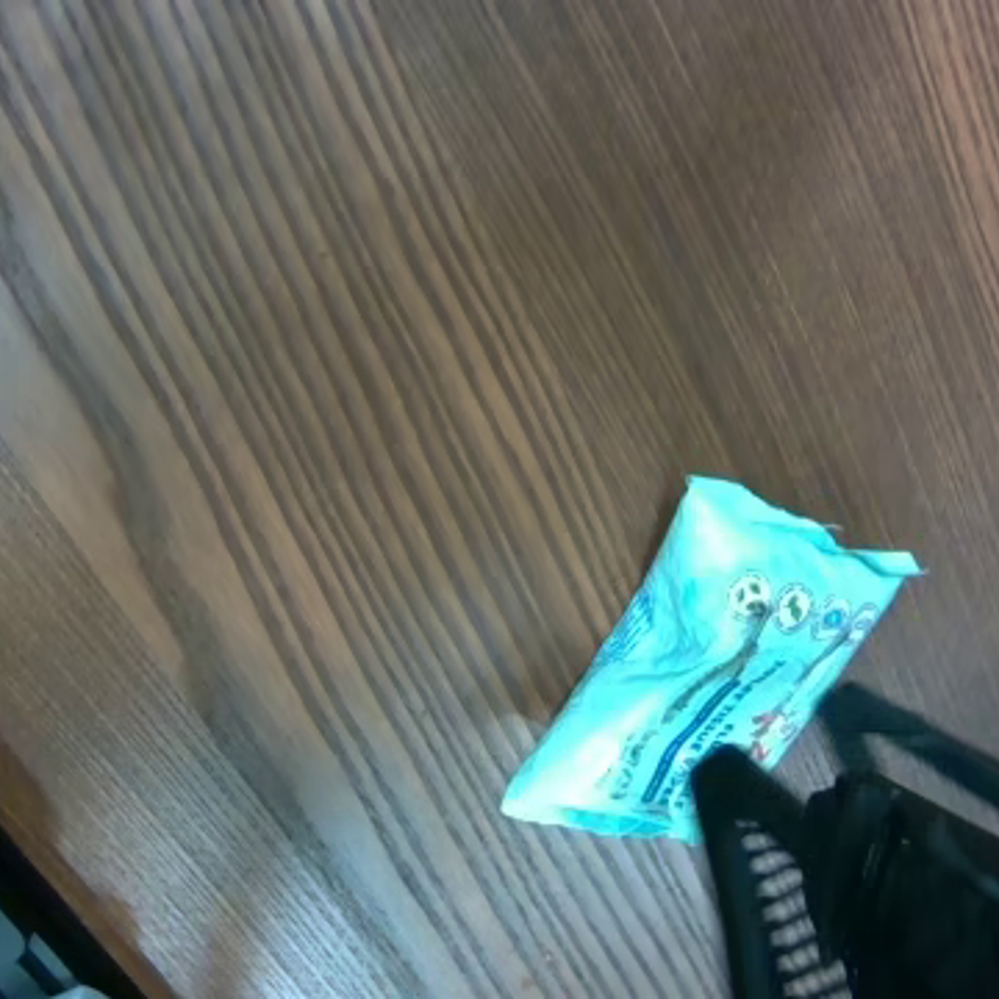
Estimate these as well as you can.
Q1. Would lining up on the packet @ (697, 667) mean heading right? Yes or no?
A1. Yes.

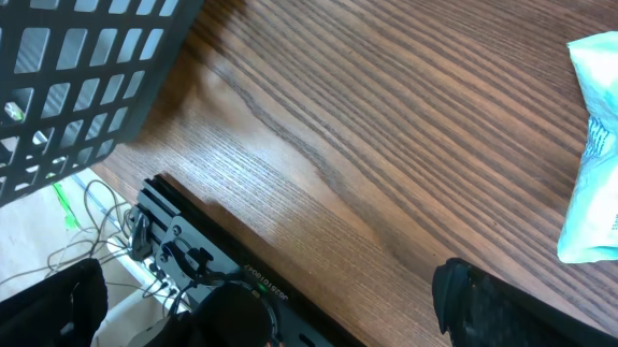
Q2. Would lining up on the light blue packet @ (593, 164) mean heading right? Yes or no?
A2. Yes.

